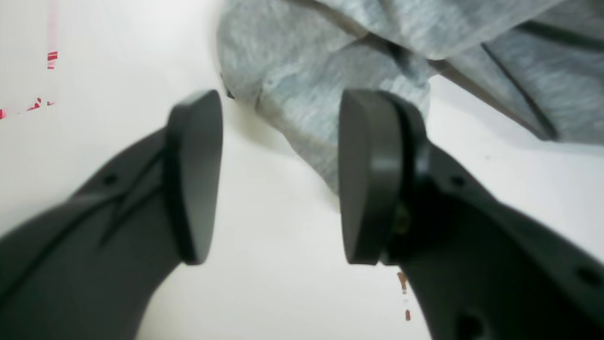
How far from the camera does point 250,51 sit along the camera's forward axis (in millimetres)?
221

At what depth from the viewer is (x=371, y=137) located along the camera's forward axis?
0.088m

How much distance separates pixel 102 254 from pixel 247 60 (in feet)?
0.556

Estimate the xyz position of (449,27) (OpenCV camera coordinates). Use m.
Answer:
(0.059, -0.057, 0.160)

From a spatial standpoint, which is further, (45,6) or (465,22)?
(45,6)

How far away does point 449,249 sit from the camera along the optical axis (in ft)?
0.270

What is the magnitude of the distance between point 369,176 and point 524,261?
3.3cm

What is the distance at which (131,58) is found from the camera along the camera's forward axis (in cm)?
28.3

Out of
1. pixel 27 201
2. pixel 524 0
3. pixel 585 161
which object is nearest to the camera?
pixel 524 0

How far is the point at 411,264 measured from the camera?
9.7 cm

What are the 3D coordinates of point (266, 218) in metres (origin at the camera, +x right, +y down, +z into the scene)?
(-0.021, 0.028, 0.237)

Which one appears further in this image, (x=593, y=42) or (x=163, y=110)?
(x=163, y=110)

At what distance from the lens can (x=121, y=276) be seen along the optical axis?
0.079 meters

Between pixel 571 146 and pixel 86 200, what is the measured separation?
0.218m

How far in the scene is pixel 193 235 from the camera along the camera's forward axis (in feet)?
0.322

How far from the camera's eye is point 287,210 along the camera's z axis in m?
0.234

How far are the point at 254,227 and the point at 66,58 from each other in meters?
0.205
